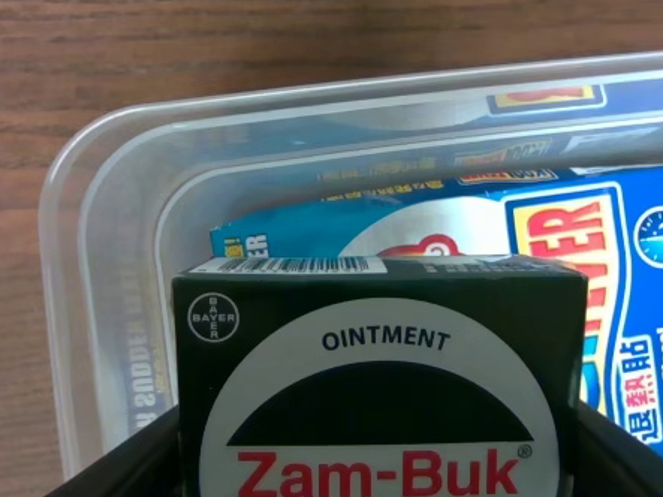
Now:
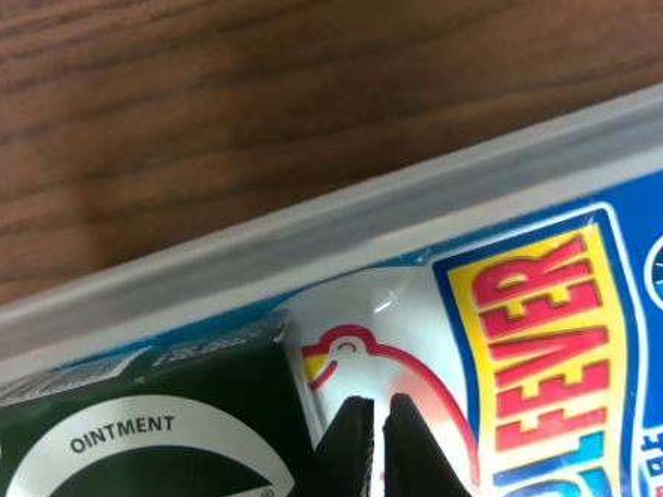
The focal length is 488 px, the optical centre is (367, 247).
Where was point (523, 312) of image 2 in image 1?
[557, 245]
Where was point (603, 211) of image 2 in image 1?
[614, 188]
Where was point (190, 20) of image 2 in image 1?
[344, 17]
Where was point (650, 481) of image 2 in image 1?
[622, 375]
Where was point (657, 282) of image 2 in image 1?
[641, 239]
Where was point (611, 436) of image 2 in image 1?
[602, 340]
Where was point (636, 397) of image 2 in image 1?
[620, 315]
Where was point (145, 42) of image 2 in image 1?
[308, 23]
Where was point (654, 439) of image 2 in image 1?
[628, 346]
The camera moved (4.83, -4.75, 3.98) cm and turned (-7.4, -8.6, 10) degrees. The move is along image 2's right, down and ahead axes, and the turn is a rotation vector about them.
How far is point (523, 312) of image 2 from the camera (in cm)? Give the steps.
In image 1: (557, 245)
Lens distortion: small
Corrected for the turn = (557, 245) rotated by (7.4, 8.6, -10) degrees = (641, 136)
Shift in y = 136 - 312 = -176 px
Pixels from centre = 136 - 247 = -111 px
Depth = (focal length * move down - pixels from centre * move ahead) / shift = (488 * (-4.75) - (-111) * 3.98) / (-176) = (-2318 - (-441.78)) / (-176) = -1876.22 / (-176) = 10.7 cm
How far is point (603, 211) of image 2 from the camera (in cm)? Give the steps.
In image 1: (614, 188)
Lens distortion: small
Corrected for the turn = (614, 188) rotated by (7.4, 8.6, -10) degrees = (702, 59)
Shift in y = 59 - 211 = -152 px
Pixels from centre = 59 - 247 = -188 px
Depth = (focal length * move down - pixels from centre * move ahead) / shift = (488 * (-4.75) - (-188) * 3.98) / (-152) = (-2318 - (-748.24)) / (-152) = -1569.76 / (-152) = 10.3 cm
